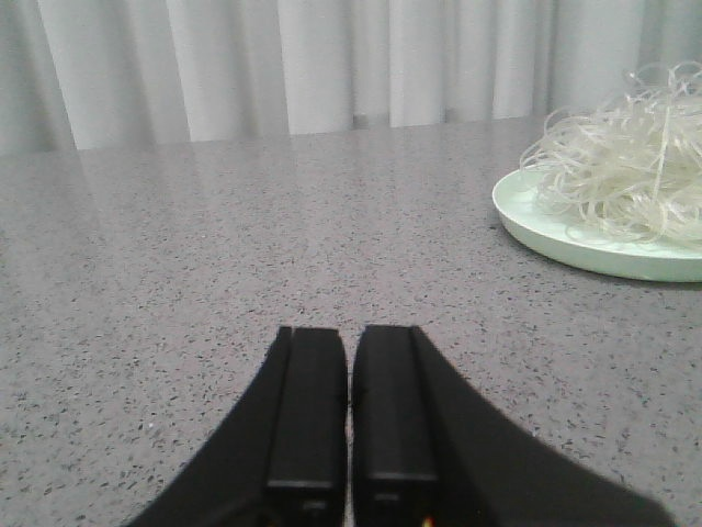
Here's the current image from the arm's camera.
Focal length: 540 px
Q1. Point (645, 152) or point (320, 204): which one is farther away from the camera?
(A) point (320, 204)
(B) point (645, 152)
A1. (A)

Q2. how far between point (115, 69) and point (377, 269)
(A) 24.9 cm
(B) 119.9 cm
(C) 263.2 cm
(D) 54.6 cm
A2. (D)

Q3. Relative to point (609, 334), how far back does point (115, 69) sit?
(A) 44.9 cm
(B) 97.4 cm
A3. (A)

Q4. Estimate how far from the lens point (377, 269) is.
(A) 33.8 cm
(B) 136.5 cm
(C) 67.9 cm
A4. (A)

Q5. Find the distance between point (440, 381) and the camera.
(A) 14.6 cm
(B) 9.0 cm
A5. (B)

